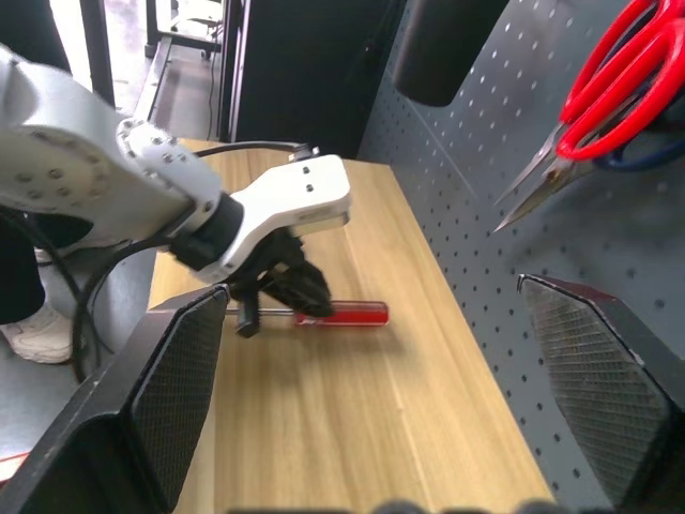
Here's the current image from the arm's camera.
[request] Does the spot at pixel (283, 310) appear deeper in the image than the spot at pixel (568, 110)?
[reply] Yes.
[request] camera to the spot at pixel (609, 389) distance pls
Measure in inches. Round it. Leave out the unit.
[reply] 3
[request] please estimate depth for the spot at pixel (222, 215)
Measure in inches. Round it. Leave out the unit.
[reply] 10
[request] Using depth, how far is the spot at pixel (609, 389) from the spot at pixel (568, 110) in inches? Round it. Leave out the unit.
[reply] 8
[request] Depth check: is the spot at pixel (336, 280) in front of the spot at pixel (590, 265) from the camera's point of view?
[reply] No.
[request] Depth estimate for the spot at pixel (491, 47), please. Measure in inches. Round it. Leave out the unit.
[reply] 15
